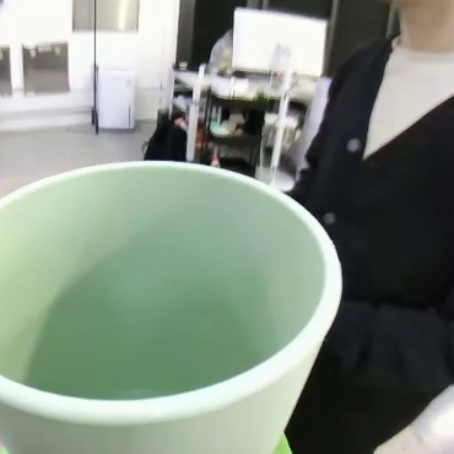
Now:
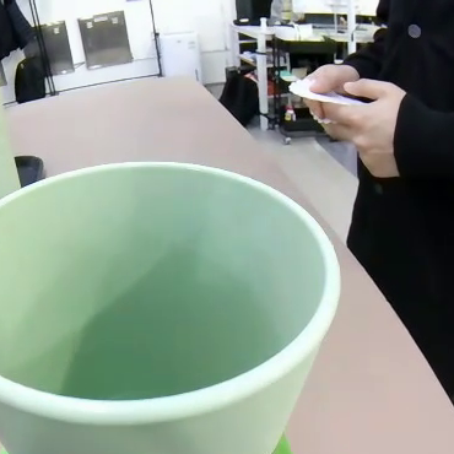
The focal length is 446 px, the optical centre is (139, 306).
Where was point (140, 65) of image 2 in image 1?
[76, 97]
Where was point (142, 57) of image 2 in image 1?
[79, 88]
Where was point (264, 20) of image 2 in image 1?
[202, 67]
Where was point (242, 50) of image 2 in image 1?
[176, 95]
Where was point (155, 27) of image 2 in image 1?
[96, 61]
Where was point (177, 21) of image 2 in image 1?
[118, 58]
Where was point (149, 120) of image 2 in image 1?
hidden
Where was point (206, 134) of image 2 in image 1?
hidden
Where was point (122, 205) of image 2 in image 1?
moved
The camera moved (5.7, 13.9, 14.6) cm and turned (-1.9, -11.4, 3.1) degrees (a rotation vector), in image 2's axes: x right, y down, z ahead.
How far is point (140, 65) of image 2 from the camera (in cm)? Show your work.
In image 1: (76, 97)
Lens distortion: too large to triangulate
Depth ≈ 375.4 cm
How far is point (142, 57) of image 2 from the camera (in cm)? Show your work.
In image 1: (79, 88)
Lens distortion: too large to triangulate
Depth ≈ 370.9 cm
